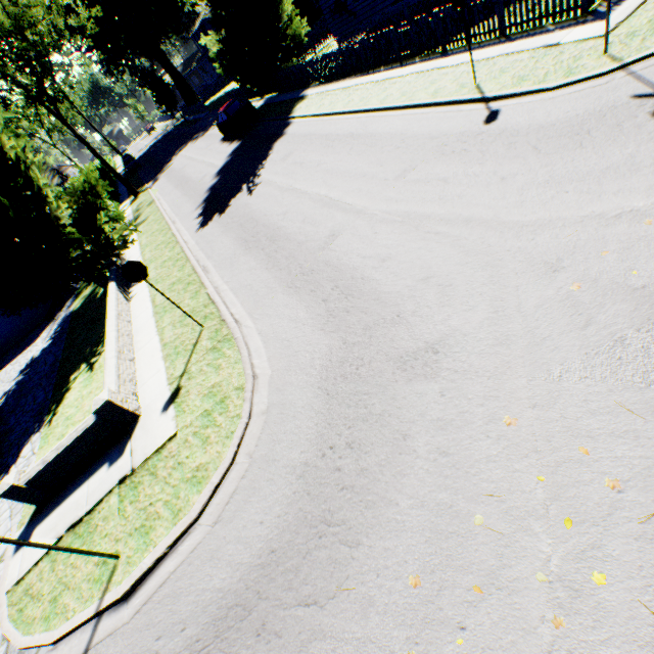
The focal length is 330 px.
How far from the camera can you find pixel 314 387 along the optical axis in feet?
18.3

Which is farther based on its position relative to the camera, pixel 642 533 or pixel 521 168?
pixel 521 168

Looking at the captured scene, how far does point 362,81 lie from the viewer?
50.6ft

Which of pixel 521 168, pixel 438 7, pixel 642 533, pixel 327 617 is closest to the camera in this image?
pixel 642 533

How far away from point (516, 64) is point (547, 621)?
11.8 meters

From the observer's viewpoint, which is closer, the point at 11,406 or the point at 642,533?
the point at 642,533

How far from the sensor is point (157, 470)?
6.12 m

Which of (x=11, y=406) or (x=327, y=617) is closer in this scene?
(x=327, y=617)

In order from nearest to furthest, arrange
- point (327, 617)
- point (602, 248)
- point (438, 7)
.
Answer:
1. point (327, 617)
2. point (602, 248)
3. point (438, 7)

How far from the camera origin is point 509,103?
802cm

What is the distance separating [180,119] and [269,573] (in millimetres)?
78277

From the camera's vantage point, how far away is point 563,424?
3529 mm

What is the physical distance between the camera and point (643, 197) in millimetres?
4688

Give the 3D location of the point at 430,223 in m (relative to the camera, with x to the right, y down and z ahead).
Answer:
(2.12, -2.12, 6.70)

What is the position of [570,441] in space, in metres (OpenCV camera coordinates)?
(2.54, 1.20, 3.41)

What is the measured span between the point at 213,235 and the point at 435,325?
1061cm

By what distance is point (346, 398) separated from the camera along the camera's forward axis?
511 centimetres

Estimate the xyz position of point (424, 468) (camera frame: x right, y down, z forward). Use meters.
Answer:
(1.18, 1.71, 3.95)

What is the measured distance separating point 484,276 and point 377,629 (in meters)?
4.75

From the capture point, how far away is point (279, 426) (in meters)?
5.43

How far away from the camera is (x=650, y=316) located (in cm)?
375

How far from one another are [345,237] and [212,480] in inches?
232

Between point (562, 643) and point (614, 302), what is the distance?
3566mm
